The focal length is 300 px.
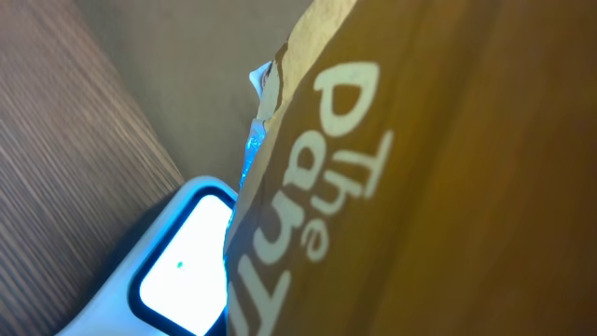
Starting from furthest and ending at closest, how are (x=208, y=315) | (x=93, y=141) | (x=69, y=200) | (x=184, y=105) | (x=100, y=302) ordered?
(x=184, y=105), (x=93, y=141), (x=69, y=200), (x=208, y=315), (x=100, y=302)

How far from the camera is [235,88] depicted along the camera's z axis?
0.26 meters

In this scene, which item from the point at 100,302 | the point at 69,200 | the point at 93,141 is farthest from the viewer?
the point at 93,141

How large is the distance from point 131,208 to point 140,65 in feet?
0.48

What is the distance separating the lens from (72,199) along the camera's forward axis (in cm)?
20.7

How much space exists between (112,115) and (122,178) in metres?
0.06

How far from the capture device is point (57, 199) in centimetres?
20.0

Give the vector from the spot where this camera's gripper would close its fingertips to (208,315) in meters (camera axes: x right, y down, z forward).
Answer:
(-0.050, 0.051, 0.078)

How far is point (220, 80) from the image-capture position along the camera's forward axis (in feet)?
0.88

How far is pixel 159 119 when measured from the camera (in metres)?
0.30

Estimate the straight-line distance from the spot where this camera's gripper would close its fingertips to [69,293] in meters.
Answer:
0.17

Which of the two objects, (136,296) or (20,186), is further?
(20,186)

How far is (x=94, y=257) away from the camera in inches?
7.95

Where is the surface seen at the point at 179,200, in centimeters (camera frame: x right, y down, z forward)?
(-6.8, 2.0, 17.7)

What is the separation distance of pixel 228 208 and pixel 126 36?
22.1cm

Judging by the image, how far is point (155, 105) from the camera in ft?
0.98

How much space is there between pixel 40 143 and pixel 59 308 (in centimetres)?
11.1

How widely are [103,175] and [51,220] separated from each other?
4.9cm

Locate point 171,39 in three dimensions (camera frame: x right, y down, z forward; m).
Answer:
(-0.114, -0.116, 0.276)

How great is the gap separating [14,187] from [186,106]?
142 millimetres

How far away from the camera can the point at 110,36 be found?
300 millimetres

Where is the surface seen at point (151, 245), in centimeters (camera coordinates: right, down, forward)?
(-7.7, 4.2, 16.1)

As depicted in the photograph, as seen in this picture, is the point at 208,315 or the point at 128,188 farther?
the point at 128,188

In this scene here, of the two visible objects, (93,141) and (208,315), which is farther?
(93,141)

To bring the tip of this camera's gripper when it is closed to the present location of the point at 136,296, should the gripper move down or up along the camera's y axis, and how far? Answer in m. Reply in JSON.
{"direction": "down", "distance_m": 0.030}

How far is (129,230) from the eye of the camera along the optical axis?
0.23 m
